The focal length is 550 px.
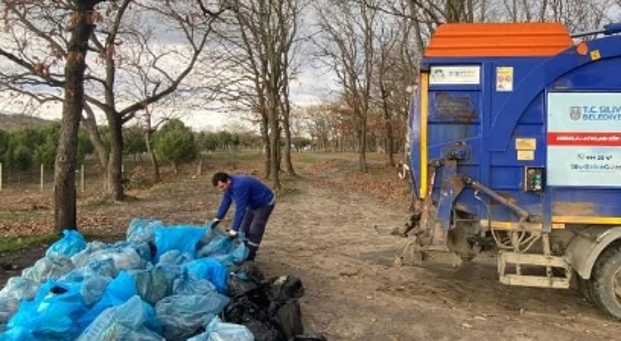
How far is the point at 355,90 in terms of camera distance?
114 feet

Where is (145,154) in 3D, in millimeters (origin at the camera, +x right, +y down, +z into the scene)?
(-12565, -1206, 43893)

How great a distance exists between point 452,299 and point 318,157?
4926 centimetres

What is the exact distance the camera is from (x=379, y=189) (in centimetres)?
2240

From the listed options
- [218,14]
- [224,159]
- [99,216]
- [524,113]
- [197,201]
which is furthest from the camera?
[224,159]

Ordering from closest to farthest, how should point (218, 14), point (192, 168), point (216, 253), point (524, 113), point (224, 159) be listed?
1. point (524, 113)
2. point (216, 253)
3. point (218, 14)
4. point (192, 168)
5. point (224, 159)

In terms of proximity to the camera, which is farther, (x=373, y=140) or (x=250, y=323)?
(x=373, y=140)

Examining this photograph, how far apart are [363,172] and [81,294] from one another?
2689 centimetres

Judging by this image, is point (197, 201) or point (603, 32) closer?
point (603, 32)

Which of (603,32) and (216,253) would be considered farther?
(216,253)

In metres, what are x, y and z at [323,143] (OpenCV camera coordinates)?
(2.03, -3.79, 79.48)

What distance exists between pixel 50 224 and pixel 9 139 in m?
24.1

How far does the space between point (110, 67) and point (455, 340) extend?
16975 mm

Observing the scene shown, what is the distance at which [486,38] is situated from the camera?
18.9 feet

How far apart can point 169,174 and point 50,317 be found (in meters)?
31.9

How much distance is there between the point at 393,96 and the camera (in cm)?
3227

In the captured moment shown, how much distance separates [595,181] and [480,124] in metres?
1.31

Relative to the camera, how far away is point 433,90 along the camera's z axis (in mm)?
5846

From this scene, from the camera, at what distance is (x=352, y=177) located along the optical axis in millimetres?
28788

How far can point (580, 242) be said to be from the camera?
220 inches

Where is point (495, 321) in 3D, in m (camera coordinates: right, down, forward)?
(1.89, 1.54, 5.47)

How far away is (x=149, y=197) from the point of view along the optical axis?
66.4 ft

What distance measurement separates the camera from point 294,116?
66249 millimetres
